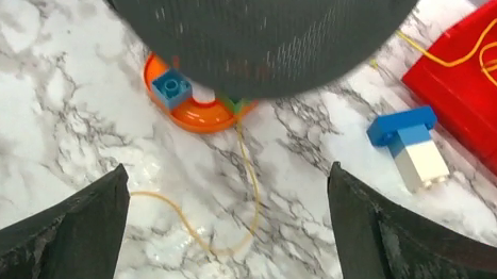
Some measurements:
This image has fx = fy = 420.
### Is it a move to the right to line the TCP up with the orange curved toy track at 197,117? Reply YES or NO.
NO

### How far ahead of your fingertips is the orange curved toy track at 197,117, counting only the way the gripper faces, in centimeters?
Around 21.2 centimeters forward.

